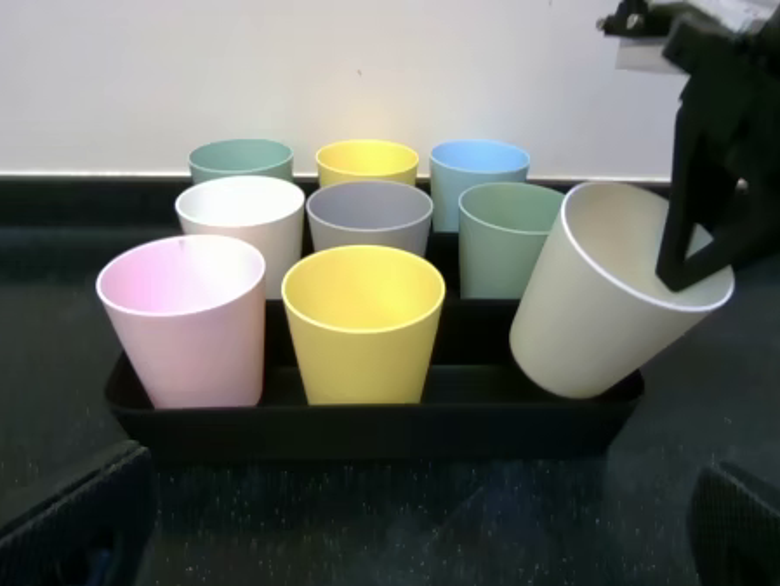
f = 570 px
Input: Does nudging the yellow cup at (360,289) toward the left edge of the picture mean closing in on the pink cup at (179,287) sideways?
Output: yes
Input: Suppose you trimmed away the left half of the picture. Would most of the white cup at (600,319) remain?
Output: yes
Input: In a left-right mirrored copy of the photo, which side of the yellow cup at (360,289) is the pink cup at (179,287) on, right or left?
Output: right
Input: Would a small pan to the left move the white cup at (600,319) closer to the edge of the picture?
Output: yes
